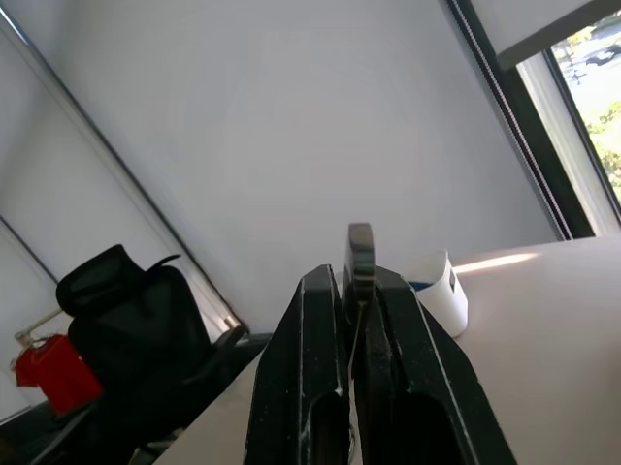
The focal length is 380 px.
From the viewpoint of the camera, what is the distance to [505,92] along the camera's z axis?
2.470ft

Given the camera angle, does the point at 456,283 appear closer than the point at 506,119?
Yes

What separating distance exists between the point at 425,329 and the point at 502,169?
90.8 centimetres

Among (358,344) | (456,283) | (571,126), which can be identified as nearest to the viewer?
(358,344)

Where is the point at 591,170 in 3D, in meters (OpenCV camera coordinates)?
(0.590, -0.128, 0.785)

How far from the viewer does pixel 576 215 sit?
0.801 meters

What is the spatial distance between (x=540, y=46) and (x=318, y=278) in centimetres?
80.4

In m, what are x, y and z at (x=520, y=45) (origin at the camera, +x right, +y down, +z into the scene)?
(0.393, -0.343, 0.695)

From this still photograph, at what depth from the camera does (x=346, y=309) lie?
7.4 cm

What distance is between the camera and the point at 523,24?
68.6cm

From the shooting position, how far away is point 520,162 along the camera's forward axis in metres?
0.823

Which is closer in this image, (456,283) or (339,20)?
(456,283)

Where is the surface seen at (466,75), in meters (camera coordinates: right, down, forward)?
(0.337, -0.331, 0.802)

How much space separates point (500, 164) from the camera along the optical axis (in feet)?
2.806

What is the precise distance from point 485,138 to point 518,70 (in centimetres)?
15.2

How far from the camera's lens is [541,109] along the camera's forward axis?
753 millimetres

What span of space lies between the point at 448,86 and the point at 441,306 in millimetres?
563

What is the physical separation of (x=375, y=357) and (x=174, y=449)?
2.442ft

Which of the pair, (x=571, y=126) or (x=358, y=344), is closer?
(x=358, y=344)

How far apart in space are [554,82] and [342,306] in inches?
34.76

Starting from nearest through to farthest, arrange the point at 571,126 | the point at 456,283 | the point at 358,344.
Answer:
the point at 358,344 → the point at 456,283 → the point at 571,126

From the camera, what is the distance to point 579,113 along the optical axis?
776 millimetres

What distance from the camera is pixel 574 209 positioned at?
79.9cm
